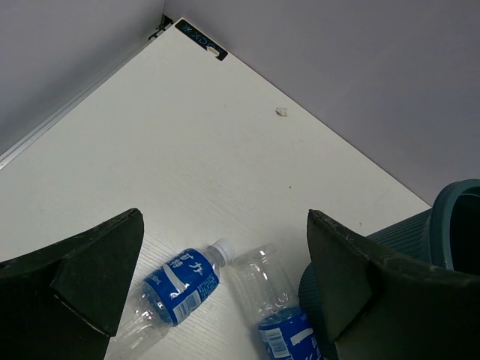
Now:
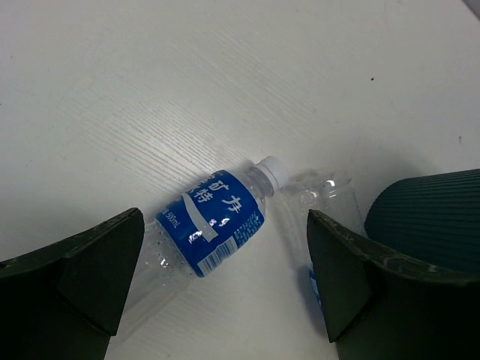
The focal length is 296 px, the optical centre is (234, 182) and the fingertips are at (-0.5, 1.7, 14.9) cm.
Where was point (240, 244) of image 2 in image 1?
[202, 297]
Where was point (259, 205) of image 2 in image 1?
[214, 270]
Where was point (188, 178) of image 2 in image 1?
[165, 258]
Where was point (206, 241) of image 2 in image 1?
[179, 293]
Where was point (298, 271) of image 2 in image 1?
[250, 329]
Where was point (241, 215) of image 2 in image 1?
[202, 275]
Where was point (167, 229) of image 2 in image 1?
[152, 285]
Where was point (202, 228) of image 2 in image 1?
[176, 284]
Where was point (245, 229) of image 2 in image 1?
[205, 285]
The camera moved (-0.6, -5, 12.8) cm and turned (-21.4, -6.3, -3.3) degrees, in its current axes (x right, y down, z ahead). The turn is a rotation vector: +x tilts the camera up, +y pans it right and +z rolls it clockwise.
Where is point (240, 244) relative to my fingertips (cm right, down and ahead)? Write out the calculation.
In image 1: (202, 297)
Lens distortion: small
With the camera's turn undone = (202, 297) rotated by (21.4, 6.3, 3.3) degrees = (233, 180)
Disparity in y = 180 − 244 = -64 px
Pixels from centre = 180 − 182 = -2 px
Depth = (focal length × move down − pixels from centre × move ahead) / disparity = (296 × (-5) − (-2) × 12.8) / (-64) = (-1480 − (-25.6)) / (-64) = -1454.4 / (-64) = 22.7 cm
Right of the camera = (x − centre x) × depth / focal length = (240 − 234) × 22.7 / 296 = 0.5 cm
Down from the camera = (y − centre y) × depth / focal length = (244 − 182) × 22.7 / 296 = 4.8 cm
Offset = (right, down, depth) − fingertips = (0.5, 4.8, 22.7) − (-0.5, 1.7, 14.9) = (1.0, 3.1, 7.8) cm
Would closing now pinch that exact spot? no
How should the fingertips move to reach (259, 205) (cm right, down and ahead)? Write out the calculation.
In image 1: (214, 270)
Lens distortion: small
With the camera's turn undone = (214, 270) rotated by (21.4, 6.3, 3.3) degrees = (245, 157)
Disparity in y = 157 − 205 = -48 px
Pixels from centre = 157 − 182 = -25 px
Depth = (focal length × move down − pixels from centre × move ahead) / disparity = (296 × (-5) − (-25) × 12.8) / (-48) = (-1480 − (-320)) / (-48) = -1160 / (-48) = 24.2 cm
Right of the camera = (x − centre x) × depth / focal length = (259 − 234) × 24.2 / 296 = 2.0 cm
Down from the camera = (y − centre y) × depth / focal length = (205 − 182) × 24.2 / 296 = 1.9 cm
Offset = (right, down, depth) − fingertips = (2.0, 1.9, 24.2) − (-0.5, 1.7, 14.9) = (2.5, 0.2, 9.3) cm
Would closing now pinch that exact spot? no
